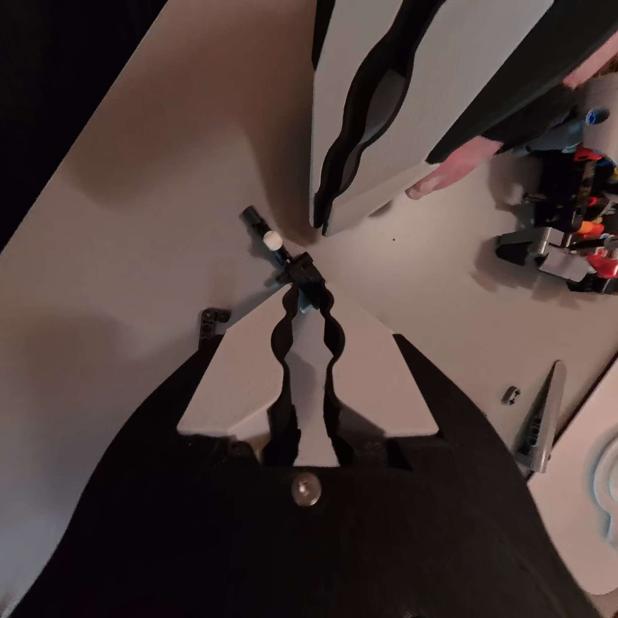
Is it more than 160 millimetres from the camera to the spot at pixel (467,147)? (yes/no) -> No
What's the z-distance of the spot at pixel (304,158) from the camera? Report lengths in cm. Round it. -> 15 centimetres
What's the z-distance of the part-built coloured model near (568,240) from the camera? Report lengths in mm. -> 154 millimetres
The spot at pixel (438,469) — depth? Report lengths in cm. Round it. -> 6 centimetres
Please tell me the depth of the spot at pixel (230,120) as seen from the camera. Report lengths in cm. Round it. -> 14 centimetres
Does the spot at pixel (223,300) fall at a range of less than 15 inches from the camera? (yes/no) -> Yes
